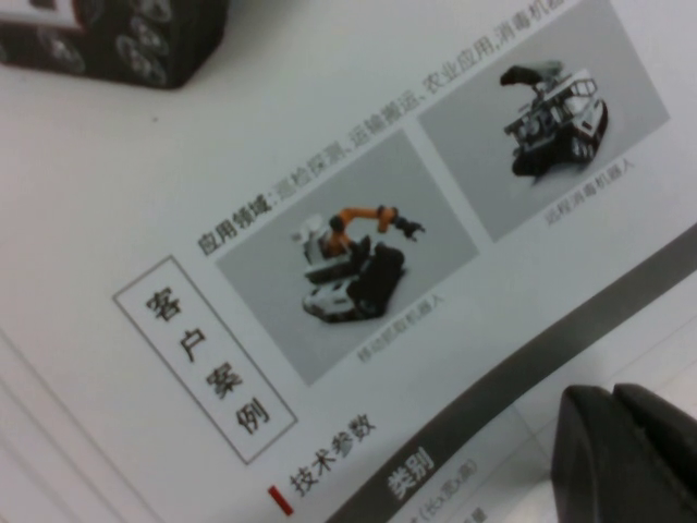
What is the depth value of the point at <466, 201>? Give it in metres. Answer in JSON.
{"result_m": 0.123}
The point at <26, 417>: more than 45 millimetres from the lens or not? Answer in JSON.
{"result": true}
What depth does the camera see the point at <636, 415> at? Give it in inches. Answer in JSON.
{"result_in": 3.9}
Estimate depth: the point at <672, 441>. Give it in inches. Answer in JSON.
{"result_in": 3.5}
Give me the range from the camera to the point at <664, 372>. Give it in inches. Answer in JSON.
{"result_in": 5.3}
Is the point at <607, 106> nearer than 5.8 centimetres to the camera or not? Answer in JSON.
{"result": false}
